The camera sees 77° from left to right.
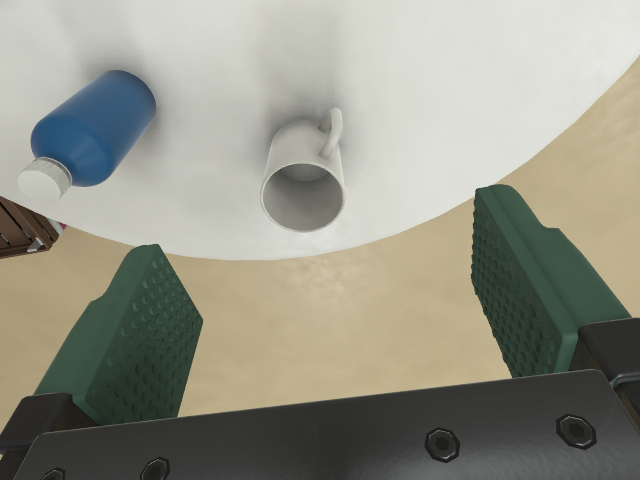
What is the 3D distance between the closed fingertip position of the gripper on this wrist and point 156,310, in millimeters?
52

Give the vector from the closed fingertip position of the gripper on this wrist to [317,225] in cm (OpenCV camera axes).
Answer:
(-0.3, -2.4, 32.3)

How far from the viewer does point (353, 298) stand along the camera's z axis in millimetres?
1720

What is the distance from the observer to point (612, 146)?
1.284 m

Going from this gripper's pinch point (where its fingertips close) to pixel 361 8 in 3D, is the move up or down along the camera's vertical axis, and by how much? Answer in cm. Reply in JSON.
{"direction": "up", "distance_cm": 24.0}

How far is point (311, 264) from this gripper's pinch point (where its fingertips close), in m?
1.467

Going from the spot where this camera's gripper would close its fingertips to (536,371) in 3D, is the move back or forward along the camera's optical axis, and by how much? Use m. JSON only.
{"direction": "back", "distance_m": 0.042}

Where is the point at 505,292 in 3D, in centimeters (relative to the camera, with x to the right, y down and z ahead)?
(4.6, 1.3, 10.0)

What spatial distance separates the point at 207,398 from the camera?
7.272 feet

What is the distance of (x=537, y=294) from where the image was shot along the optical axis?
0.082m

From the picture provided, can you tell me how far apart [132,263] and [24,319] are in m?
2.118

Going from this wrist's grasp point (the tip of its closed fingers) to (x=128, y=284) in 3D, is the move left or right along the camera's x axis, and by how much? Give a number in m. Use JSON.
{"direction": "left", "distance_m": 0.053}

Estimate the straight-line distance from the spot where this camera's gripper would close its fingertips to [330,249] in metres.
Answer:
0.480

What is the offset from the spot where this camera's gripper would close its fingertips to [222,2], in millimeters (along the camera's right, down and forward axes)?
(-98, -244, 272)

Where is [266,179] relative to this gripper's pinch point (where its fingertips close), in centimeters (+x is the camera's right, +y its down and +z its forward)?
(-5.5, -6.8, 27.8)

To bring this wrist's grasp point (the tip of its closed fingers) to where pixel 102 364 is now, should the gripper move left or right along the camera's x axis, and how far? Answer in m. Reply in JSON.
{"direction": "left", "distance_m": 0.050}

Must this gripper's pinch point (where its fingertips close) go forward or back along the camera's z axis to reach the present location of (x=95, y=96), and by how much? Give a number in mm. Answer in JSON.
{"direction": "forward", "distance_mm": 252}

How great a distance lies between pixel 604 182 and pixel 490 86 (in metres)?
1.191

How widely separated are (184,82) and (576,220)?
1486mm

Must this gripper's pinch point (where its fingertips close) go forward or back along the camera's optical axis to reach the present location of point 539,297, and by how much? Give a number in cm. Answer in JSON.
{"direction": "back", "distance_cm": 5.0}
